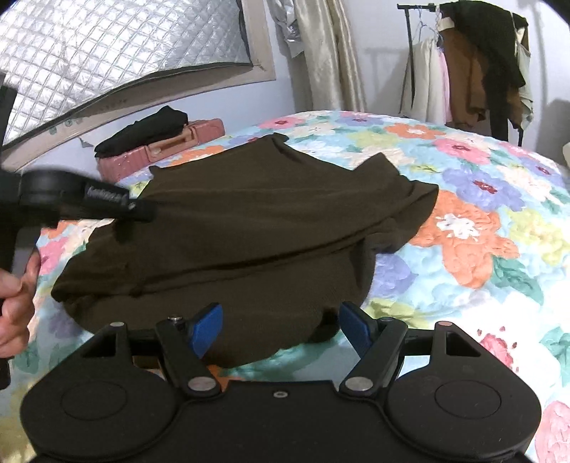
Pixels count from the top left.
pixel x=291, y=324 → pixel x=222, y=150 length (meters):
0.59
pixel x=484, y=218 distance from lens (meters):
0.26
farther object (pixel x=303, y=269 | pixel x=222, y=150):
pixel x=222, y=150
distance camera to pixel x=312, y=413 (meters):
0.05
